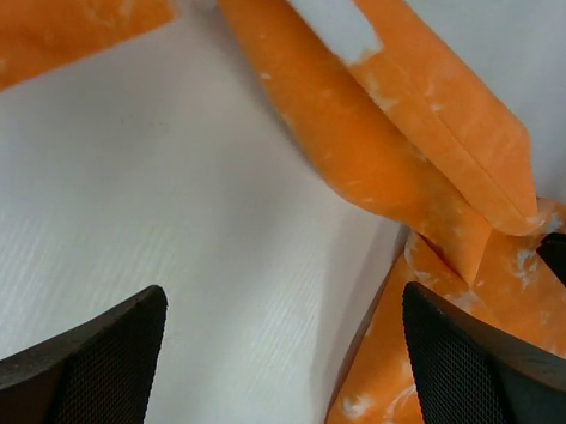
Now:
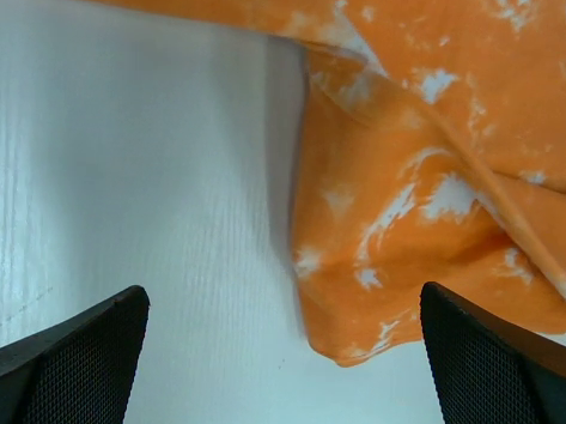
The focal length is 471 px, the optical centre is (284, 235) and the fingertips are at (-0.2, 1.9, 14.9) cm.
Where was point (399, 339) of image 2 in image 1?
out of view
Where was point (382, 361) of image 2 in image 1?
out of view
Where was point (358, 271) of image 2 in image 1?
[384, 422]
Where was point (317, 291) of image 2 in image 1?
out of view
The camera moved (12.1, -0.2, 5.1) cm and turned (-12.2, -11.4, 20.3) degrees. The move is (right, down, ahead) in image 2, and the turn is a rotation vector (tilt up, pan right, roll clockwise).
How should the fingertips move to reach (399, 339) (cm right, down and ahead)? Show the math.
In image 1: out of view, so can't triangulate
Depth by eye ≈ 30.0 cm
Right of the camera = (x - centre x) * depth / focal length = (399 - 284) * 30.0 / 471 = 7.3 cm
Down from the camera = (y - centre y) * depth / focal length = (339 - 235) * 30.0 / 471 = 6.6 cm
Offset = (right, down, depth) - fingertips = (7.3, 6.6, 30.0) - (-0.2, 1.9, 14.9) = (7.5, 4.7, 15.1) cm
Between the fingers? no
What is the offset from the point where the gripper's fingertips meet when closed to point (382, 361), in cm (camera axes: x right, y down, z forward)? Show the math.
In image 1: out of view, so can't triangulate
Depth by eye ≈ 32.8 cm
Right of the camera = (x - centre x) * depth / focal length = (382 - 284) * 32.8 / 471 = 6.8 cm
Down from the camera = (y - centre y) * depth / focal length = (361 - 235) * 32.8 / 471 = 8.8 cm
Offset = (right, down, depth) - fingertips = (6.8, 8.8, 32.8) - (-0.2, 1.9, 14.9) = (7.0, 6.9, 17.9) cm
Between the fingers? no
